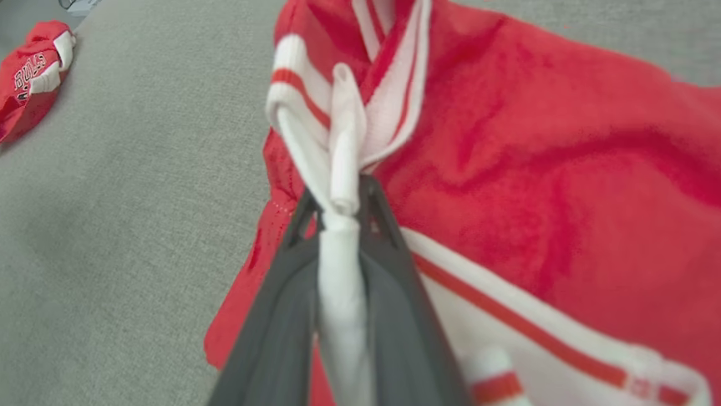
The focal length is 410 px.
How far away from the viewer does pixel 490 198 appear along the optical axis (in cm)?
16.5

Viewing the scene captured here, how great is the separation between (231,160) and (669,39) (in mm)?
228

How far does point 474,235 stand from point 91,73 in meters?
0.396

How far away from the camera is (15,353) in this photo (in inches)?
10.18

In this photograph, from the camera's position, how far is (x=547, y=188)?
0.162 metres

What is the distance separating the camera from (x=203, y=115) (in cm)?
26.9

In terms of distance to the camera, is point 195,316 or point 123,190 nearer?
point 195,316

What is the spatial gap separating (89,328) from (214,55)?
0.201 metres

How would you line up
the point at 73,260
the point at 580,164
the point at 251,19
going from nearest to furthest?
the point at 580,164, the point at 73,260, the point at 251,19

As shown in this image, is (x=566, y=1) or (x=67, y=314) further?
(x=67, y=314)

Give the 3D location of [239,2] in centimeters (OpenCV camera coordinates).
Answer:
(-10.3, -17.0, 32.8)

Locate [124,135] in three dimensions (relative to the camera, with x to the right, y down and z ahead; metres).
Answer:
(-0.177, -0.050, 0.296)

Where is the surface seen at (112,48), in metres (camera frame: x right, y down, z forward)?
(-0.248, -0.154, 0.384)

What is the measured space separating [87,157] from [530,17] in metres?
0.323

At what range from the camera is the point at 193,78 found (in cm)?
29.4

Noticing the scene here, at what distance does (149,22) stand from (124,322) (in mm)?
301

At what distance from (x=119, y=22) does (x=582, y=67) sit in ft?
1.487

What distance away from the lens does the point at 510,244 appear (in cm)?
15.5

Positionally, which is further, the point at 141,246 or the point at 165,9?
the point at 165,9

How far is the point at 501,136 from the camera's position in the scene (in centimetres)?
16.5

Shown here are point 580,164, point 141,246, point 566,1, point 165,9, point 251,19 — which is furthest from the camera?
point 165,9

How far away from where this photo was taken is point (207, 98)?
0.904ft

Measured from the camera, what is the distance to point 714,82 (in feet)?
0.522
